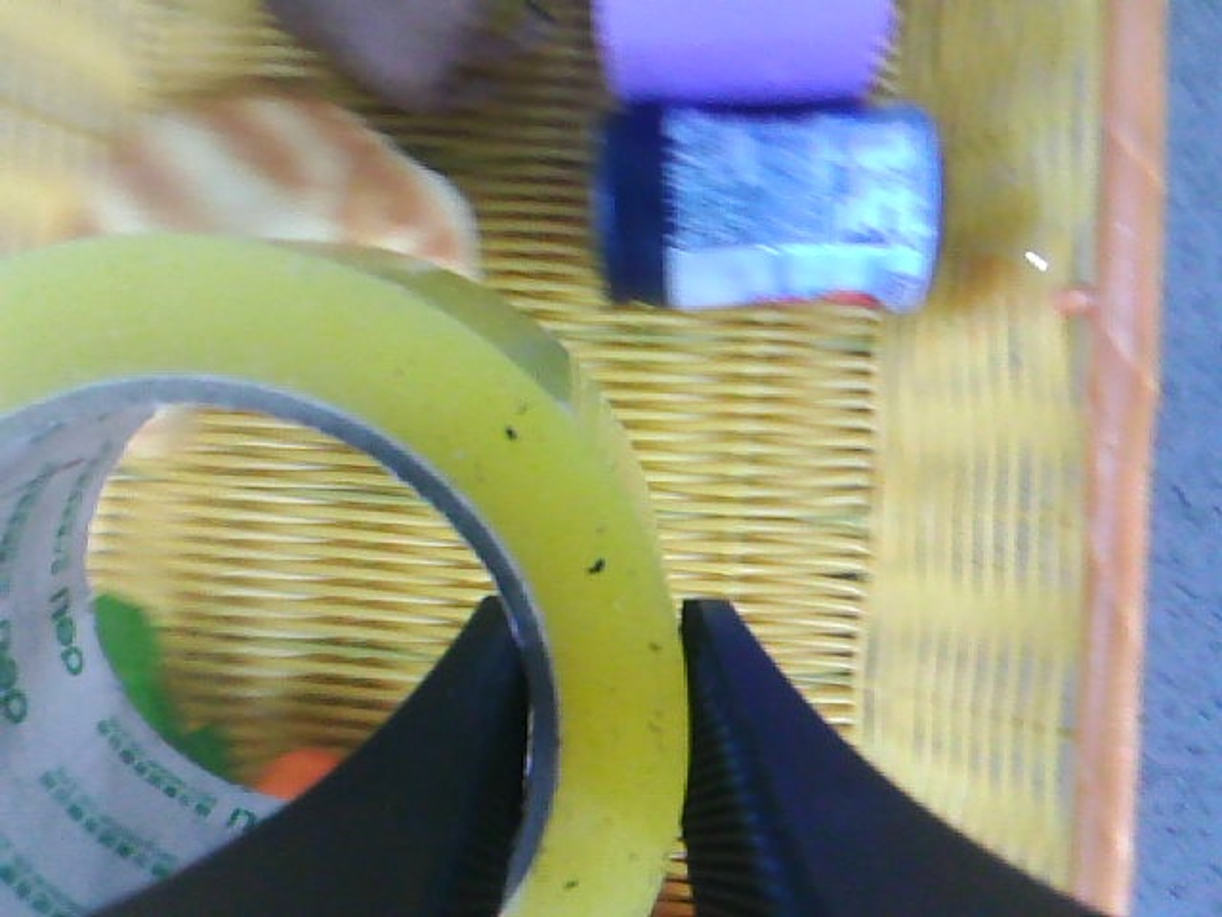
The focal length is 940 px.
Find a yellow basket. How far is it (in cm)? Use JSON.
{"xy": [909, 495], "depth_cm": 24.2}
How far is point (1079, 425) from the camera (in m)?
0.203
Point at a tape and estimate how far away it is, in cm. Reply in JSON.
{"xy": [732, 52], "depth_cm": 20.5}
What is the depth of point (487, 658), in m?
0.095
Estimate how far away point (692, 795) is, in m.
0.097
